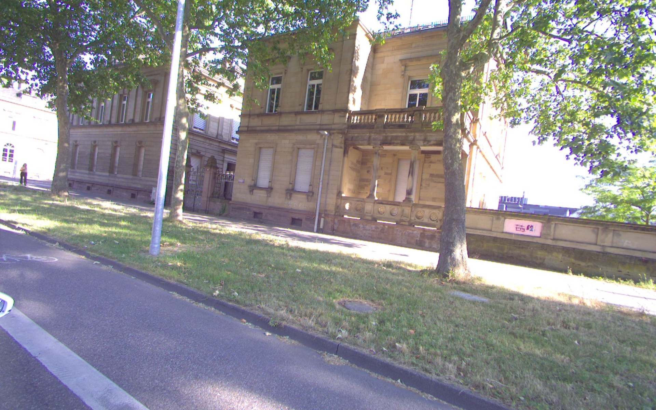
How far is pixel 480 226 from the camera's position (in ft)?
41.1

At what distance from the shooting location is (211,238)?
943 cm

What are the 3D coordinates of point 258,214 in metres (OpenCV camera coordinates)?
(-3.85, 0.03, 18.23)

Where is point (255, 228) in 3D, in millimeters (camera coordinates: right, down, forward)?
(-3217, 590, 14596)

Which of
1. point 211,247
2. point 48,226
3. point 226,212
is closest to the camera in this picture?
point 211,247

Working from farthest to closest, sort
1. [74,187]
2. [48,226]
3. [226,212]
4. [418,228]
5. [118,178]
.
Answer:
[74,187]
[118,178]
[226,212]
[418,228]
[48,226]

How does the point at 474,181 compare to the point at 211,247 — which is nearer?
the point at 211,247

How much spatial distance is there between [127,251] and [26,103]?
2404 inches

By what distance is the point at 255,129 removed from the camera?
60.3 feet

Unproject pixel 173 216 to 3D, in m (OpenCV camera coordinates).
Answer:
(-5.94, 0.07, 12.81)

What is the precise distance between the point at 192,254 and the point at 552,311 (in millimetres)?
6919

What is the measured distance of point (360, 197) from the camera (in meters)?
17.0

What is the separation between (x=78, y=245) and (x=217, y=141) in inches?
803

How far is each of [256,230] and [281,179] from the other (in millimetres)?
4139

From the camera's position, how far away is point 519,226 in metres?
11.9

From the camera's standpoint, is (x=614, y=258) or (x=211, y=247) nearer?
(x=211, y=247)

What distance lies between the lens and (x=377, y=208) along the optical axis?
14.5m

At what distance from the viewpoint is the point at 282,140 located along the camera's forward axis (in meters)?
17.3

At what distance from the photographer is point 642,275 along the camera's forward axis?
395 inches

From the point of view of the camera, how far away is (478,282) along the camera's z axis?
7223mm

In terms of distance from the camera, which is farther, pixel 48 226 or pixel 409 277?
pixel 48 226

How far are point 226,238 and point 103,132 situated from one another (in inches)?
943

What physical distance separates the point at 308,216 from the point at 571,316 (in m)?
11.9
